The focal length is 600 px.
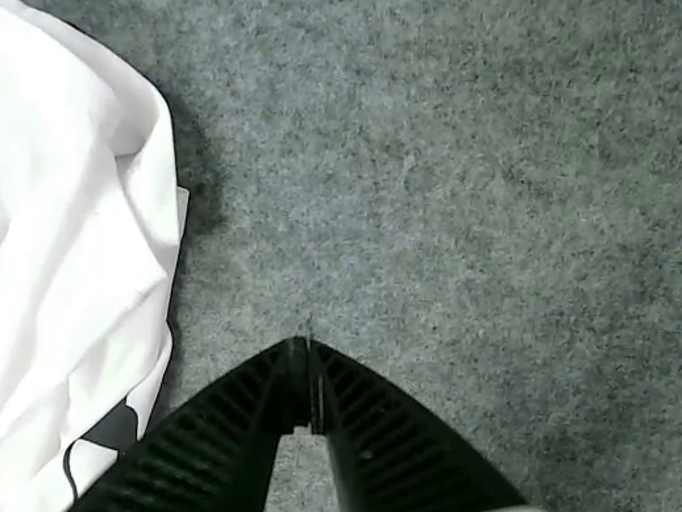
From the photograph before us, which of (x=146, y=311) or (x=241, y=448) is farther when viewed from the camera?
(x=146, y=311)

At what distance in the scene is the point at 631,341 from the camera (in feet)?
0.79

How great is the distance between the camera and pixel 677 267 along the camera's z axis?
234 millimetres

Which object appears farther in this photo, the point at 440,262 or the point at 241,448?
the point at 440,262

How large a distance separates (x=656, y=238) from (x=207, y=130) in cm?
17.4

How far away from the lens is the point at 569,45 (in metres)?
0.21

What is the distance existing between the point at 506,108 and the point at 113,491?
18.5 centimetres

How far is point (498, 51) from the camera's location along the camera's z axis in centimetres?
21.5

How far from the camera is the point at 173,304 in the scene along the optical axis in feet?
0.77

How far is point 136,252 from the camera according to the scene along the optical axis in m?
0.20

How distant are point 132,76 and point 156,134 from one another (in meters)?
0.02

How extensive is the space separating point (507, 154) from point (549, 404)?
10.4 centimetres

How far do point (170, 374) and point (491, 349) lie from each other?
5.08 inches

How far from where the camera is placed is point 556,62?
21.7 centimetres

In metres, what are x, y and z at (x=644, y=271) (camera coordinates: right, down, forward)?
(0.117, 0.006, 0.234)

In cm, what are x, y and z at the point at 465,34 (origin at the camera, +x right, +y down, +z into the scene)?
(4.4, -7.8, 21.4)

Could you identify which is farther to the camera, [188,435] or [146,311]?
[146,311]

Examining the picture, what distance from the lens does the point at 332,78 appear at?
0.22m

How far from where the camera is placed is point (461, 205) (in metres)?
0.23

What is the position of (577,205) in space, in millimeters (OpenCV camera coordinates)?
(89, -19, 228)

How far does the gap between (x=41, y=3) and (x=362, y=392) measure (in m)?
0.18
